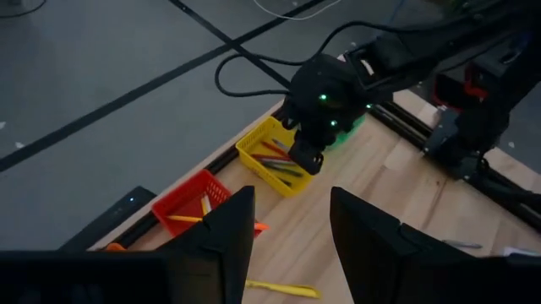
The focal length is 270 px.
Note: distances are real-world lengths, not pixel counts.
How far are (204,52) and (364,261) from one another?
211.2 centimetres

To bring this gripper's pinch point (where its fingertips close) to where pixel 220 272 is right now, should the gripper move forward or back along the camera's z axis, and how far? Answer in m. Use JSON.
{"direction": "back", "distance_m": 0.052}

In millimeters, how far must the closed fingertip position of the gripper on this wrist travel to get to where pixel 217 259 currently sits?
57

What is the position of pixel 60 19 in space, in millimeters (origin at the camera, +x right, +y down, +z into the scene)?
(-1456, -926, 1860)

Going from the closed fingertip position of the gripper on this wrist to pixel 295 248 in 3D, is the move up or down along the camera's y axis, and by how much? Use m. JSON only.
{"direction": "down", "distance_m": 0.153}

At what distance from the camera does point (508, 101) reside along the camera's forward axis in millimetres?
507

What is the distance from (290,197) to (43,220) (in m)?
1.239

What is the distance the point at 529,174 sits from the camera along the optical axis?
71.2 cm

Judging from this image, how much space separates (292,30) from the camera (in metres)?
2.381

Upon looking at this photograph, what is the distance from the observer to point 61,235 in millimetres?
1172

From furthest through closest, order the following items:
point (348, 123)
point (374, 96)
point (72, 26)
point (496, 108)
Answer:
point (72, 26) → point (496, 108) → point (348, 123) → point (374, 96)

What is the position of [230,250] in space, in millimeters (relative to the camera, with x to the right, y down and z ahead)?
(-10, 23, 65)

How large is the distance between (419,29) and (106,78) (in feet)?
5.985

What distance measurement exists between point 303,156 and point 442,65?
219 mm

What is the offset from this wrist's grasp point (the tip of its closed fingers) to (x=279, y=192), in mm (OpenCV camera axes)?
(4, 59, 443)

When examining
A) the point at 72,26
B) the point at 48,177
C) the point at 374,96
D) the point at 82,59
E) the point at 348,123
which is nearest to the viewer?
the point at 374,96

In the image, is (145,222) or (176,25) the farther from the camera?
(176,25)

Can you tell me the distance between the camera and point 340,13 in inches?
105.18

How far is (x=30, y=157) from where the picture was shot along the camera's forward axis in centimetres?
132.5

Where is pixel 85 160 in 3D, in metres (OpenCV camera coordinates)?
(-0.944, 0.029, 1.372)

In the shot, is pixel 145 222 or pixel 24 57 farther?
pixel 24 57

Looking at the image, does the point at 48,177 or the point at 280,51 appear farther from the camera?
the point at 280,51

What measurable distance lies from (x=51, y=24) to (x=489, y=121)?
244.3cm

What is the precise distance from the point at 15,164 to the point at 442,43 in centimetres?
173.8

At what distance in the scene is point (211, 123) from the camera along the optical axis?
5.398ft

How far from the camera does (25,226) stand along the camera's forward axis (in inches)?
45.89

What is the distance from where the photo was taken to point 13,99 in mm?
1471
